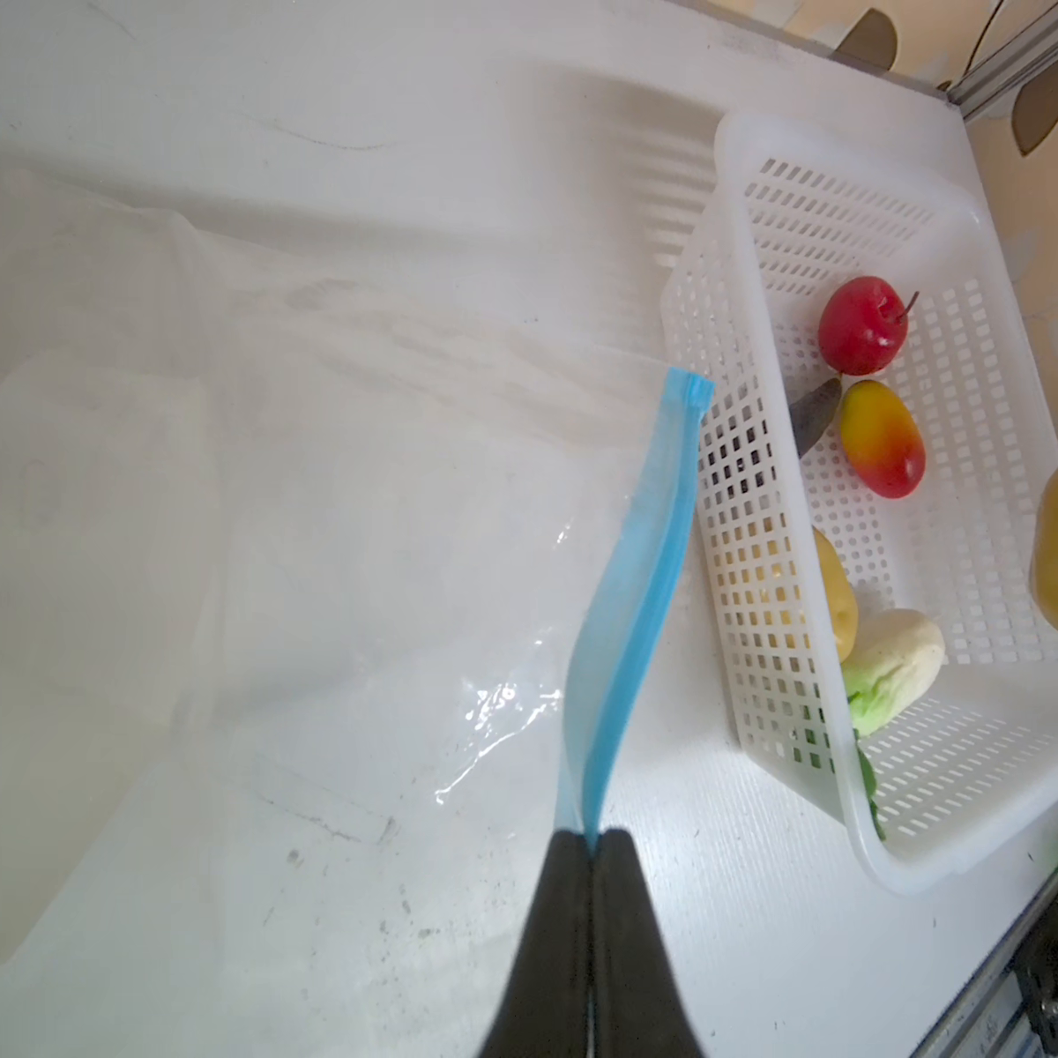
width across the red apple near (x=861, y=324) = 5.8 centimetres.
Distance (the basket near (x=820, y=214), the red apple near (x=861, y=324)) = 8.1 centimetres.
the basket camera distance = 35.9 centimetres.
